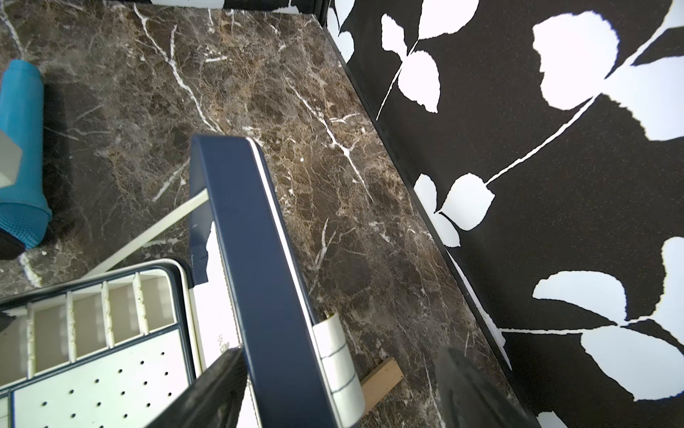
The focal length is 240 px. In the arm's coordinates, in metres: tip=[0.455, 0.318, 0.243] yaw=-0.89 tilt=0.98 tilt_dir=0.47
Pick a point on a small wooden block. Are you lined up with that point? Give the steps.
Small wooden block: pixel (385, 376)
Spot straight below the gripper: (337, 356)
Gap right in the picture ≈ 0.124 m
Gap up in the picture ≈ -0.020 m
Picture right, in the arm's axes = (cos(yaw), sin(yaw)) = (cos(-0.89), sin(-0.89)) = (0.629, -0.777)
Picture up, in the arm's axes = (-sin(yaw), cos(yaw)) = (0.777, 0.629)
Move = gap right × picture right + gap up × picture up = 0.124 × (0.629, -0.777) + (-0.020) × (0.777, 0.629) = (0.062, -0.109) m
Goal = tip + move = (0.455, 0.318) + (0.062, -0.109) = (0.517, 0.209) m
Length of the move = √(0.062² + (-0.109)²) = 0.125 m
Lined up (within 0.02 m)? 0.125 ≥ 0.02, so no
